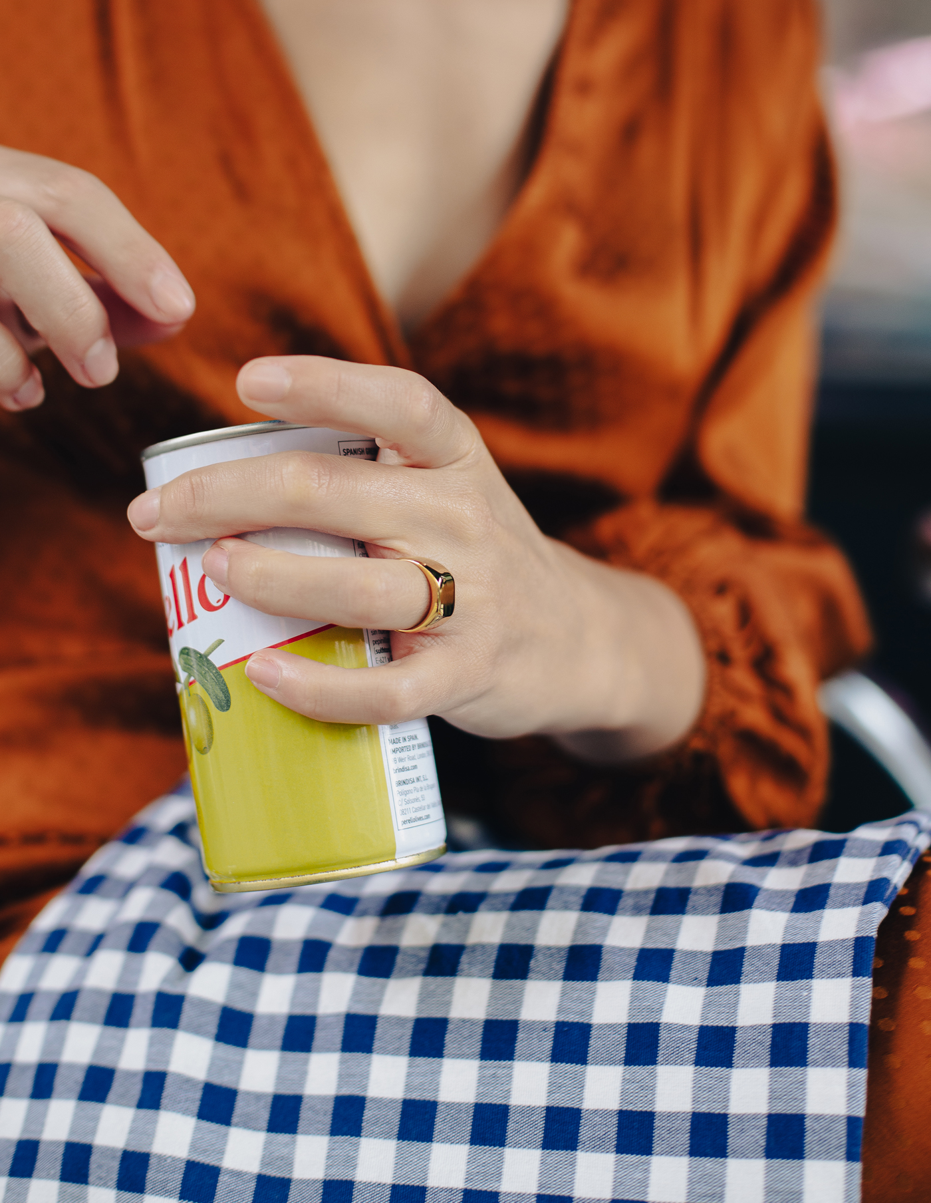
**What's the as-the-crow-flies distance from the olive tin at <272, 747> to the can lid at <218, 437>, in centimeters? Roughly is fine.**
8

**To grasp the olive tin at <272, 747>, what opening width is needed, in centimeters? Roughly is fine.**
5

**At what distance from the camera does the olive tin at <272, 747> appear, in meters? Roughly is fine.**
0.31

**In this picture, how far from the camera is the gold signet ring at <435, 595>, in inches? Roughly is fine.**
12

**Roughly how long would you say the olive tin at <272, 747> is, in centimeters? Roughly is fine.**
12

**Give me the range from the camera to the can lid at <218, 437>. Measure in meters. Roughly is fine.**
0.30

